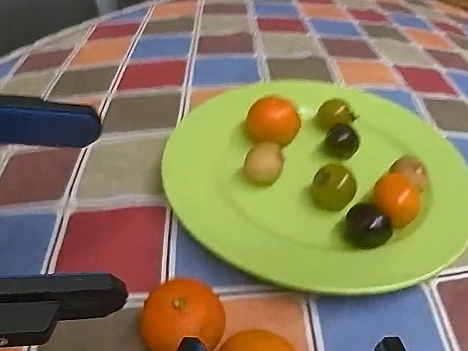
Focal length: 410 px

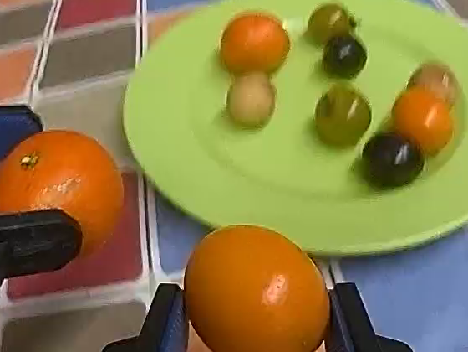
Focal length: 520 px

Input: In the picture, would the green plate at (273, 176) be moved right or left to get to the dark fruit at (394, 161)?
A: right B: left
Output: A
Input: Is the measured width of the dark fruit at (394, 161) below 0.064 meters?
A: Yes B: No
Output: A
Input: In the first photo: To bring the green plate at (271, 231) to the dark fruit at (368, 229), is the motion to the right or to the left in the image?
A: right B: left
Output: A
